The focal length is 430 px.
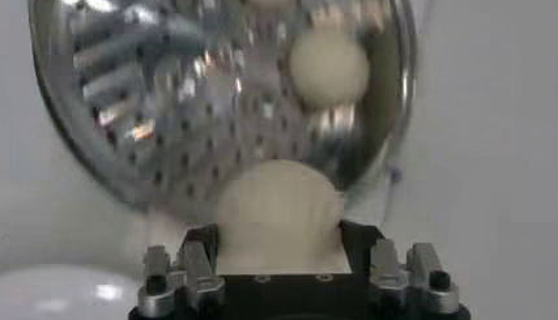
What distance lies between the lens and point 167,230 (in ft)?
0.96

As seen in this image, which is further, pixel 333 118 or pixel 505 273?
pixel 505 273

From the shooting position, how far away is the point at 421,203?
0.57m

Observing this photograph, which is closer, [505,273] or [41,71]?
[41,71]

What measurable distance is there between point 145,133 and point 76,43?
83mm

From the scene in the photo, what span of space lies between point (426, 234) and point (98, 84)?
0.42 metres

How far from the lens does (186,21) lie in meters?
0.35

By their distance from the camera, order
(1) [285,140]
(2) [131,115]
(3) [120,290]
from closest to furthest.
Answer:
1. (2) [131,115]
2. (1) [285,140]
3. (3) [120,290]

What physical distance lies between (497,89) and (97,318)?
1.712ft

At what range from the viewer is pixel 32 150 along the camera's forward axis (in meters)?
0.43

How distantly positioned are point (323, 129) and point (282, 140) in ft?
0.13

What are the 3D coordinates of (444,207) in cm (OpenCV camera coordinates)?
(20.6, 5.8, 54.9)

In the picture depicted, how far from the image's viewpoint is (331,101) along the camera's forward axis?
375 mm

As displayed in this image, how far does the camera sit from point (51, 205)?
1.424 feet

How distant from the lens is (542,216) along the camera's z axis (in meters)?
0.51

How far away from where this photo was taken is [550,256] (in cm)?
49.6

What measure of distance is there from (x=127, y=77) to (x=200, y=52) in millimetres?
64

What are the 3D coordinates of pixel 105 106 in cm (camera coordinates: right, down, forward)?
(-13.0, -4.0, 31.8)

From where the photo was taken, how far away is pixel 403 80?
1.211ft

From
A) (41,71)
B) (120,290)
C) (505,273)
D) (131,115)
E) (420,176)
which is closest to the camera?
(41,71)

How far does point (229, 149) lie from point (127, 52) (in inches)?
4.39

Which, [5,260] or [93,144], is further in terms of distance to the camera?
[5,260]

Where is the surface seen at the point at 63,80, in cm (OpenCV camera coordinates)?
(-15.4, -5.7, 30.0)
